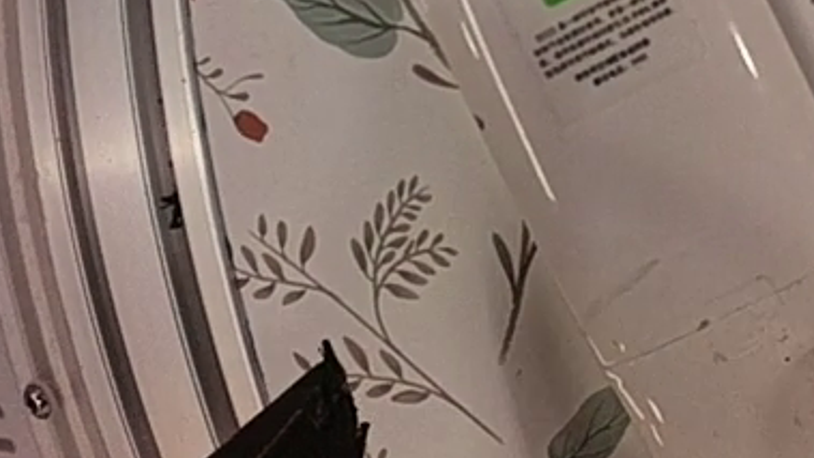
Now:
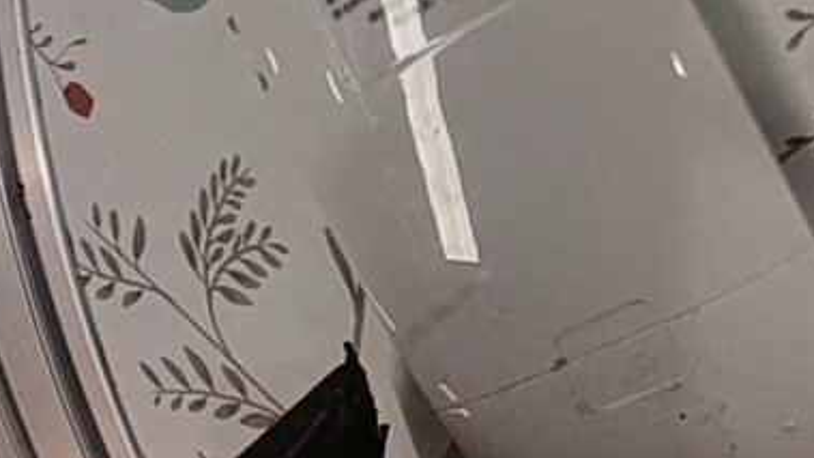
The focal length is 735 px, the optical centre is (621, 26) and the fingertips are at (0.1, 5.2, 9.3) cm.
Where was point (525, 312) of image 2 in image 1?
[681, 288]
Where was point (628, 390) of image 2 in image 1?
[750, 342]
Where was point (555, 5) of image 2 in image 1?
[713, 74]
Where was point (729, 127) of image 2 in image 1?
out of view
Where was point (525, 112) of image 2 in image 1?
[685, 146]
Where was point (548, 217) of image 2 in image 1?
[698, 219]
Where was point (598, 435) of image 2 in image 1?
[726, 377]
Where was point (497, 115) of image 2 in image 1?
[665, 148]
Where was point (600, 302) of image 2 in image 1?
[735, 279]
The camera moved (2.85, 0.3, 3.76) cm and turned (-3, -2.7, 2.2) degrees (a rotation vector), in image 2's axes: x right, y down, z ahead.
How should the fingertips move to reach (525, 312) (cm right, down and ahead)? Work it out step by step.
Same point in image 1: (681, 288)
Lens distortion: significant, but it mostly cancels in the depth
With the camera's turn undone = (681, 288) rotated by (3, 2.7, -2.2) degrees = (724, 244)
Parallax in x = 724 - 525 = 199 px
Pixels from centre = 724 - 621 = 103 px
Depth = (focal length × move right - pixels from centre × move ahead) / parallax = (735 × 2.85 - 103 × 3.76) / 199 = (2094.75 - 387.28) / 199 = 1707.47 / 199 = 8.6 cm
Right of the camera ≈ -1.2 cm
Down from the camera ≈ 3.5 cm
From the fingertips = (right, down, depth) - fingertips = (-1.2, 3.5, 8.6) - (0.1, 5.2, 9.3) = (-1.3, -1.7, -0.7) cm
Is that point where the fingertips would close? no
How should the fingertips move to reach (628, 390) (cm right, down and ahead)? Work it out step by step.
Same point in image 1: (750, 342)
Lens distortion: too large to triangulate
Depth by eye ≈ 8.1 cm
Right of the camera ≈ 0.1 cm
Down from the camera ≈ 4.4 cm
From the fingertips = (right, down, depth) - fingertips = (0.1, 4.4, 8.1) - (0.1, 5.2, 9.3) = (0.0, -0.8, -1.2) cm
Is that point where the fingertips would close? maybe
